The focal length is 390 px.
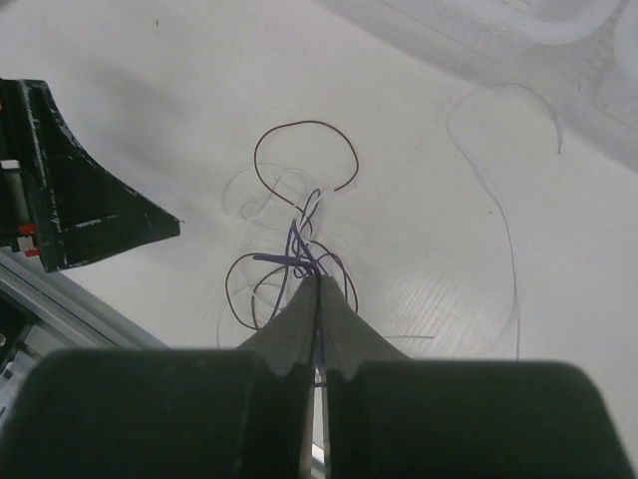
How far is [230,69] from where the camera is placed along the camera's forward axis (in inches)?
15.53

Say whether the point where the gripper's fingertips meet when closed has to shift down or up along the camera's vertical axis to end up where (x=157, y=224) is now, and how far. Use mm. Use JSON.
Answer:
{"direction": "up", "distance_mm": 28}

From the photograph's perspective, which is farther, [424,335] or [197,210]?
[197,210]

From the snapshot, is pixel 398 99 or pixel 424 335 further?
pixel 398 99

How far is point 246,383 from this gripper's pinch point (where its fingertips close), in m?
0.112

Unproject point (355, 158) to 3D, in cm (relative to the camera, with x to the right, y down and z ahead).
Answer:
(3.2, -7.8, 37.4)

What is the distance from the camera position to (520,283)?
1.152 ft

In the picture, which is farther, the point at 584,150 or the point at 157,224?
the point at 584,150

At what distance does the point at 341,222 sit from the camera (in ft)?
1.214

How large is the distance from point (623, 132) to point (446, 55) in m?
0.175

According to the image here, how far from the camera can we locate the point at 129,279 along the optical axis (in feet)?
1.253

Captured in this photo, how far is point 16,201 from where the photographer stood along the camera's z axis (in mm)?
213

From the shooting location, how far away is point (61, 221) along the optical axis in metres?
0.212

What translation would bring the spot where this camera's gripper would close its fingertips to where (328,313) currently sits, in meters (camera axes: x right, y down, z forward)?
(0.003, 0.003, -0.041)

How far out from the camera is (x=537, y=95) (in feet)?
1.196

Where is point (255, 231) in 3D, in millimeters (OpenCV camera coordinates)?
(-64, -8, 376)

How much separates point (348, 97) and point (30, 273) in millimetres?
366

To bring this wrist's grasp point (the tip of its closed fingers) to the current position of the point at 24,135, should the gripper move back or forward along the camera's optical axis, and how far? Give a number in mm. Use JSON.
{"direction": "forward", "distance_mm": 50}

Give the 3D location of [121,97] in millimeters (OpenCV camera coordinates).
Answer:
(-208, -147, 401)

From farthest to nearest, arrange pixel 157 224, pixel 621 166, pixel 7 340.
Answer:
pixel 7 340, pixel 621 166, pixel 157 224

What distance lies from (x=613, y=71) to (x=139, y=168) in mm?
459

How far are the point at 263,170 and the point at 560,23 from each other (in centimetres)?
26.0

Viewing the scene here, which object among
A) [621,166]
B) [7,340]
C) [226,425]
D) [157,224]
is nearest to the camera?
[226,425]

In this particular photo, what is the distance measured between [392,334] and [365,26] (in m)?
0.300

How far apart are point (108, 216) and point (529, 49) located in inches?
15.30

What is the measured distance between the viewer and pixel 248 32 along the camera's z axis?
0.397 meters

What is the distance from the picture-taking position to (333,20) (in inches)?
15.36
